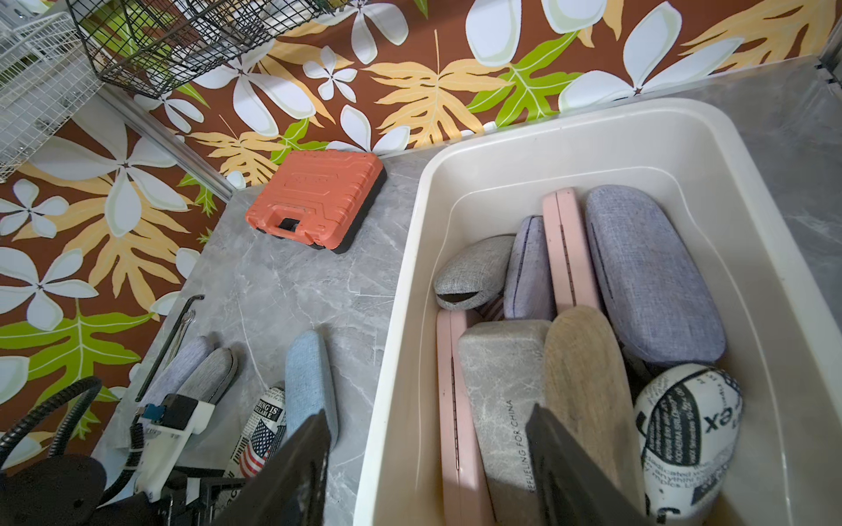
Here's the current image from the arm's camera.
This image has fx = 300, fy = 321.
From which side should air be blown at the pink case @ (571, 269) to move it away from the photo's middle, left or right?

Left.

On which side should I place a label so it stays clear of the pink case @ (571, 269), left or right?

Left.

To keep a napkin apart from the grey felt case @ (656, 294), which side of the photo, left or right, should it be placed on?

Left.

